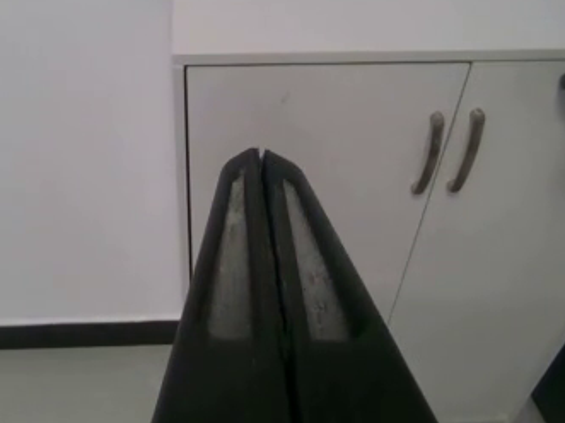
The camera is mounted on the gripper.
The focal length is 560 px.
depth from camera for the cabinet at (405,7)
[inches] 20.0 inches
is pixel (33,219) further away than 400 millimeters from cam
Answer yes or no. yes
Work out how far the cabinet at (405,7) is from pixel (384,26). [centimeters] 5.3 centimeters
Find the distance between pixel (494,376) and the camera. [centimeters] 79.1 centimeters
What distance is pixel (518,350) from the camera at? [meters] 0.754 meters
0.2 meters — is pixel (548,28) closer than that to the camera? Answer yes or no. no
